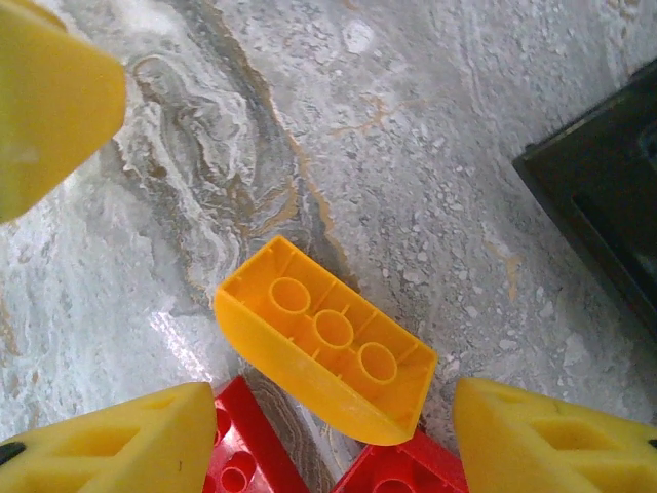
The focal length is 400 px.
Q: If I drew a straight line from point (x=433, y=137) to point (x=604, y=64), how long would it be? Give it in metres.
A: Approximately 0.057 m.
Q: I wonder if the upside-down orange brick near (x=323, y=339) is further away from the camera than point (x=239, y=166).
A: no
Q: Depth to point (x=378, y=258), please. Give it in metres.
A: Its depth is about 0.137 m.
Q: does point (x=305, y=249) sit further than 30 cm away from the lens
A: no
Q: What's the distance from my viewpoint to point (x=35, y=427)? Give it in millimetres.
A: Close to 155 mm.
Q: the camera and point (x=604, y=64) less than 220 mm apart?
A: yes
